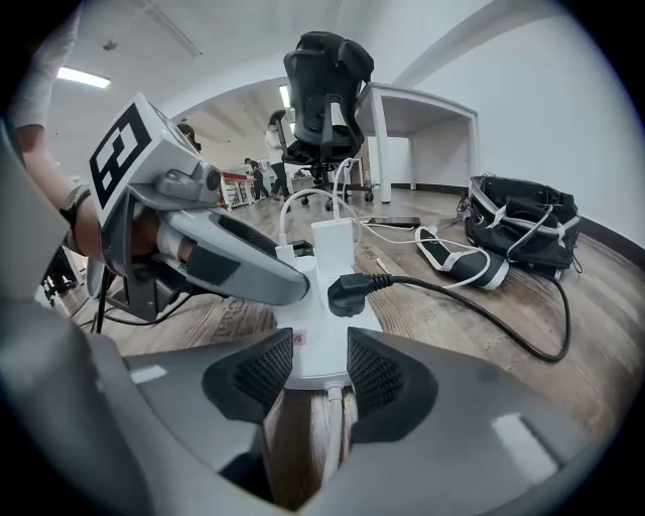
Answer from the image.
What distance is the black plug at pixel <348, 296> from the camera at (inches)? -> 4.9 in
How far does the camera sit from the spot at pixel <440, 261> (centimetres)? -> 20.5 cm
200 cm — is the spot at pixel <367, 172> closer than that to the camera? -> No
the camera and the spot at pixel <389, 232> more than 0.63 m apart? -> No
